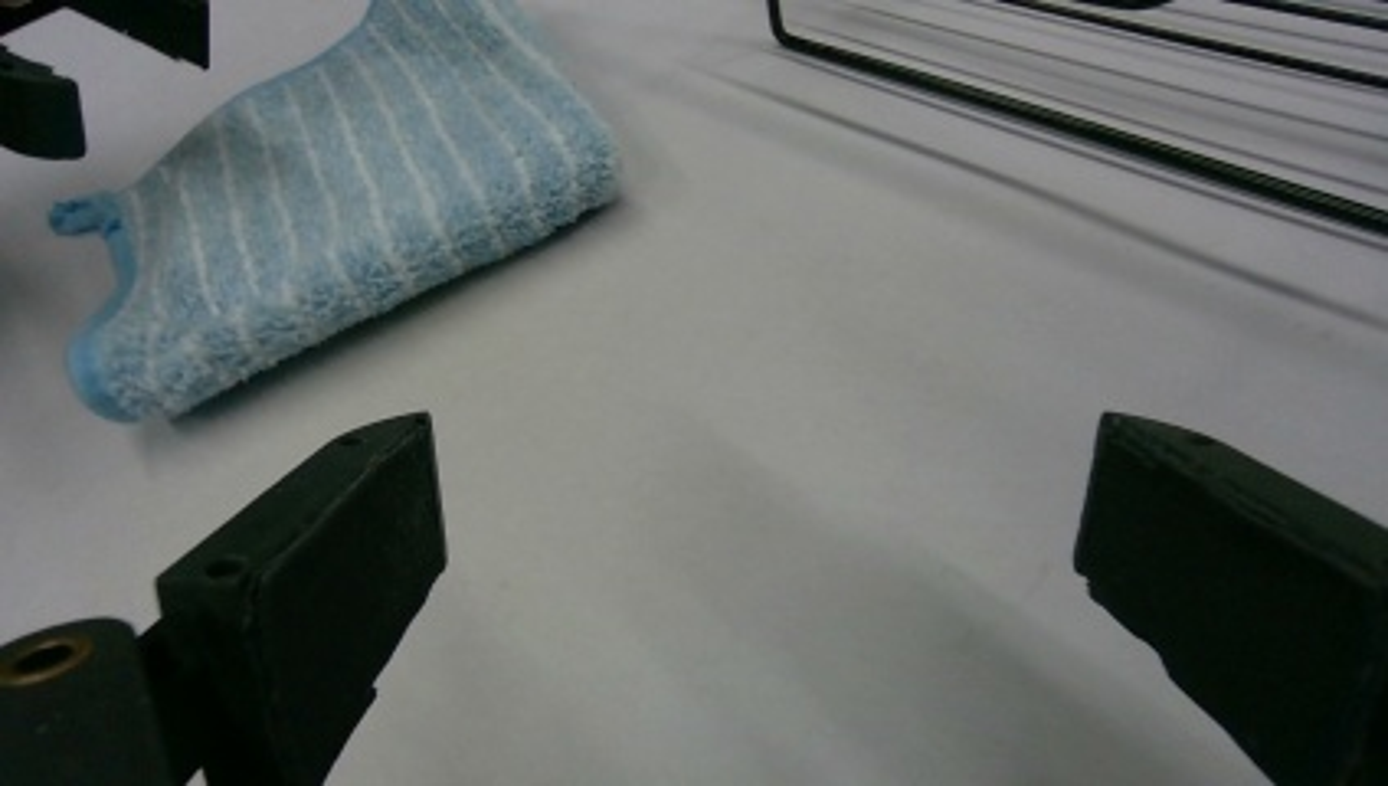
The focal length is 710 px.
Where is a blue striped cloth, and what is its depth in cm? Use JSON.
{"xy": [391, 165], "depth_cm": 21.8}
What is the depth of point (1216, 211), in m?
0.171
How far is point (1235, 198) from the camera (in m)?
0.171
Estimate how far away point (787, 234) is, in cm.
19.6
